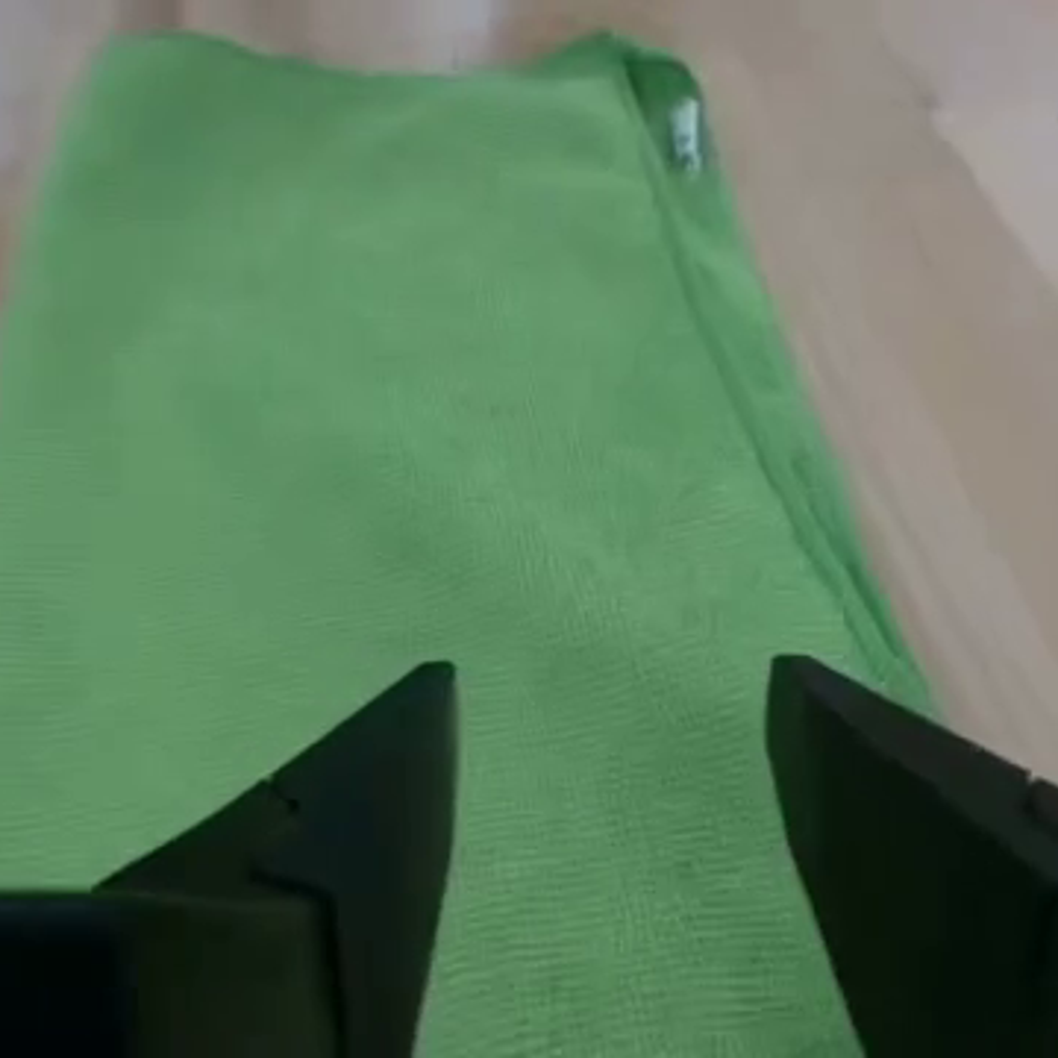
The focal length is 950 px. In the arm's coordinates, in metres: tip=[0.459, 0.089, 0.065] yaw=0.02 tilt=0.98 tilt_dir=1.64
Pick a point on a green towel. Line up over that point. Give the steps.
Green towel: pixel (401, 430)
Where the gripper would land: (610, 879)
Error right in the picture ≈ -0.044 m
Error up in the picture ≈ 0.106 m
Picture right, in the arm's axes = (cos(yaw), sin(yaw)) = (cos(0.02), sin(0.02)) = (1.000, 0.020)
Picture up, in the arm's axes = (-sin(yaw), cos(yaw)) = (-0.020, 1.000)
Move = error right × picture right + error up × picture up = -0.044 × (1.000, 0.020) + 0.106 × (-0.020, 1.000) = (-0.046, 0.105) m
Target = tip + move = (0.459, 0.089) + (-0.046, 0.105) = (0.413, 0.194) m
Distance to move = √((-0.046)² + 0.105²) = 0.115 m
Lined up before the move (within 0.02 m)? 0.115 ≥ 0.02, so no
